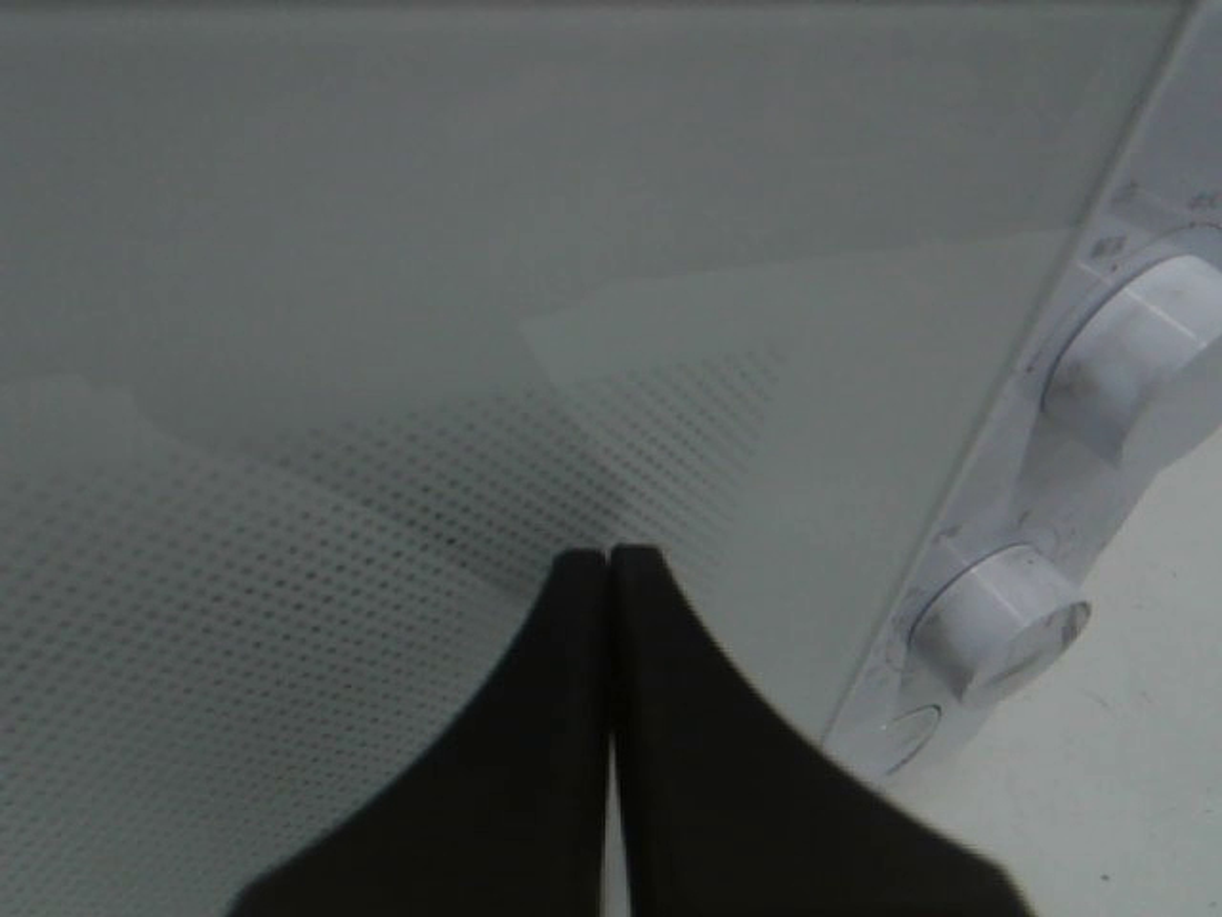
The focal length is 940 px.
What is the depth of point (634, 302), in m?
0.111
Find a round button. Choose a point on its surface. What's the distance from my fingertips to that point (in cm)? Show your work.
Where the fingertips would meet: at (606, 664), depth ≈ 12.1 cm
Round button: at (1007, 616), depth ≈ 20.1 cm
Forward = object depth - fingertip depth = 20.1 - 12.1 = 8.0 cm
Right of the fingertips ≈ 8.5 cm
Down from the fingertips ≈ 1.1 cm
Straight-line distance = √(forward² + right² + down²) = √(8.0² + 8.5² + 1.1²) = 11.7 cm
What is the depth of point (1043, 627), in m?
0.204
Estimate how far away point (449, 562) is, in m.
0.120
